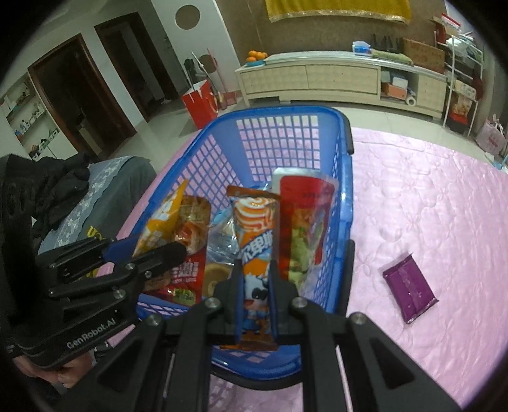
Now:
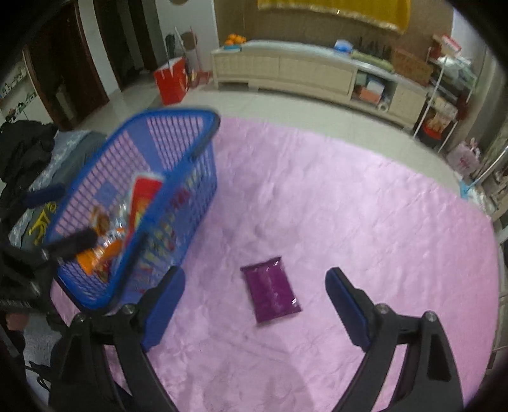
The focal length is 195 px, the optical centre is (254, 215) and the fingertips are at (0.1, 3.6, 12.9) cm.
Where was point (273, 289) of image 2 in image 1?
[413, 286]
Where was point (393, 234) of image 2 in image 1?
[477, 217]
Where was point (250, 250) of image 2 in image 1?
[383, 253]
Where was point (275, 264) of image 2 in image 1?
[407, 262]
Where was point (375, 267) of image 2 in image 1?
[473, 249]
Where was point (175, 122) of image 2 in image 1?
[271, 123]
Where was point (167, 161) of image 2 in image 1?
[260, 170]
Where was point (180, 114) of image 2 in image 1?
[276, 113]
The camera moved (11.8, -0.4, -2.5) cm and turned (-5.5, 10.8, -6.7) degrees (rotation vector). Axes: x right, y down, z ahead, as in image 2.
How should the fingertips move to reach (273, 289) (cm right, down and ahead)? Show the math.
Match in image 1: (413, 286)
Lens distortion: too large to triangulate
Estimated depth ≈ 22.1 cm
Right of the camera ≈ 2.3 cm
Down from the camera ≈ 8.9 cm
Offset = (right, down, depth) − fingertips = (2.3, 8.9, 22.1) − (0.1, 3.6, 12.9) = (2.2, 5.3, 9.2) cm
Between the fingers? no
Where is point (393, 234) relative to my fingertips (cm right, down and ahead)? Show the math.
Match in image 1: (477, 217)
Lens distortion: too large to triangulate
Estimated depth ≈ 25.2 cm
Right of the camera ≈ 22.0 cm
Down from the camera ≈ 3.0 cm
Offset = (right, down, depth) − fingertips = (22.0, 3.0, 25.2) − (0.1, 3.6, 12.9) = (21.9, -0.6, 12.3) cm
Between the fingers? no
